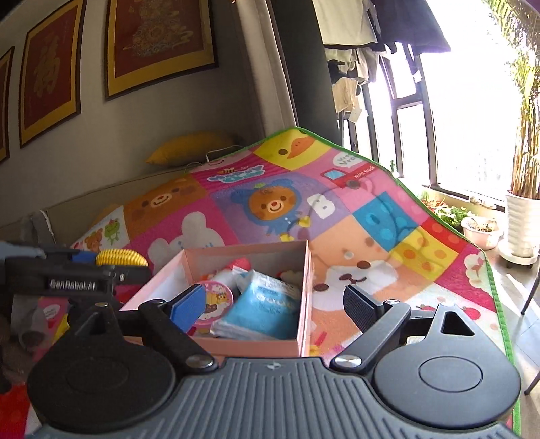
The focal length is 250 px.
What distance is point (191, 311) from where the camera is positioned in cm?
11.1

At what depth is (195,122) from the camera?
1199mm

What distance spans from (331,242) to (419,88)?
8.399 feet

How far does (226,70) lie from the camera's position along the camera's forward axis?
3.721ft

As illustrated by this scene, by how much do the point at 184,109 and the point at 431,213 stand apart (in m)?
1.246

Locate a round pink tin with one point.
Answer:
[215, 299]

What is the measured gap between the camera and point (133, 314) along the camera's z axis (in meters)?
0.084

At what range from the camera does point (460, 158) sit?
6.234 feet

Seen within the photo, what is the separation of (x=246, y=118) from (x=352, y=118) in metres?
0.632

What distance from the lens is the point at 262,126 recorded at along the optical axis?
714mm

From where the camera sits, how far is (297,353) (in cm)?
17.4

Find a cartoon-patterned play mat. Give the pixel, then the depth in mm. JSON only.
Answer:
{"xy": [371, 216], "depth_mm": 445}

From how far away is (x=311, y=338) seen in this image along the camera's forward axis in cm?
26.0

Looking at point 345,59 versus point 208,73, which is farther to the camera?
point 345,59

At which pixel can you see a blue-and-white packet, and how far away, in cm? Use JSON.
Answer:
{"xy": [266, 306], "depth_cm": 23.5}

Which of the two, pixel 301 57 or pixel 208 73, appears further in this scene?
pixel 208 73

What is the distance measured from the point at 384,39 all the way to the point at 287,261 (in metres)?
1.796

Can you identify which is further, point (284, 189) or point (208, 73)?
point (208, 73)

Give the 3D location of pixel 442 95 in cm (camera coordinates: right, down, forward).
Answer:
(165.2, -130.5, 180.0)

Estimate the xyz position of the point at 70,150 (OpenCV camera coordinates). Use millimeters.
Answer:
(-1278, -493, 1133)
